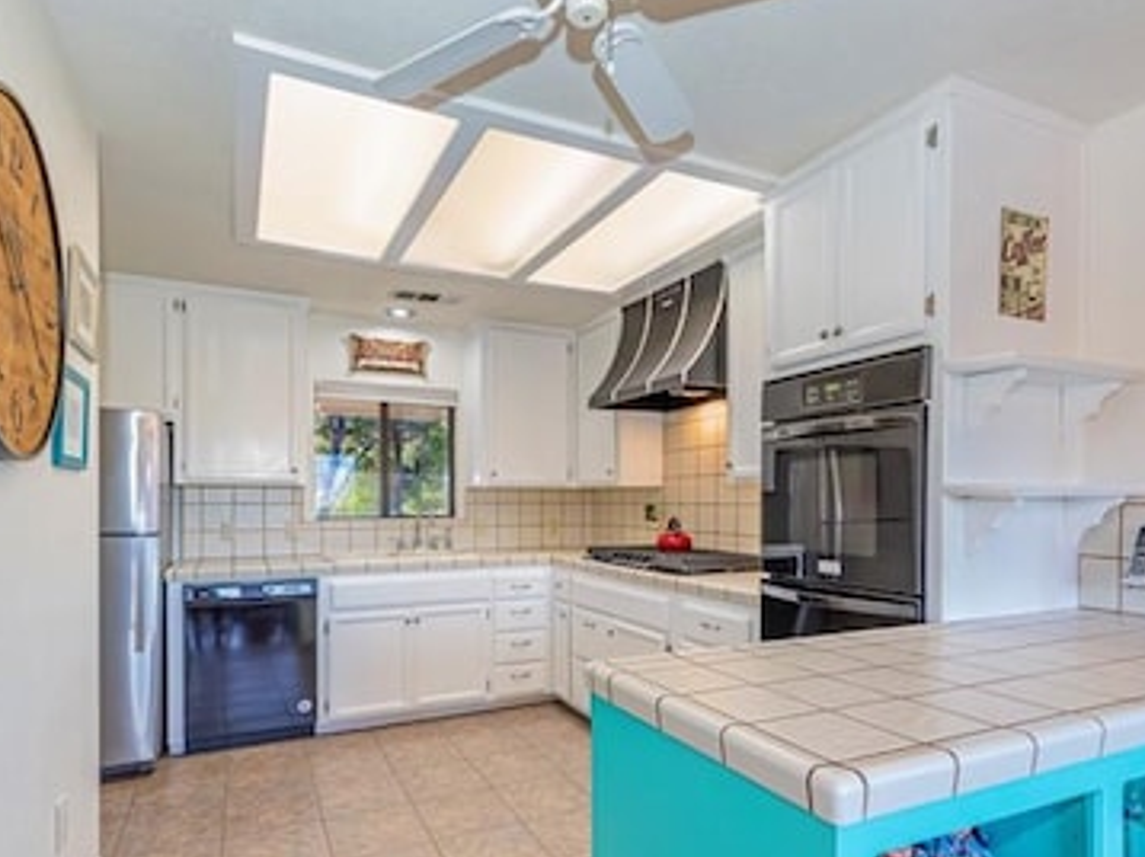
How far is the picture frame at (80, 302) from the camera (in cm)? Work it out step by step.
Endpoints: (80, 246), (85, 358)
Real size ~ 29.8 cm
Size in the image = sqrt((85 - 80)**2 + (358 - 246)**2) = 112 px
Focal length ~ 730 px
Distance = focal length * real size / size in the image = 730 * 29.8 / 112 = 194.2 cm
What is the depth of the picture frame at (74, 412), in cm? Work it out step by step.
Endpoints: (73, 365), (71, 471)
Real size ~ 27.3 cm
Size in the image = sqrt((73 - 71)**2 + (471 - 365)**2) = 106 px
Distance = focal length * real size / size in the image = 730 * 27.3 / 106 = 188.0 cm
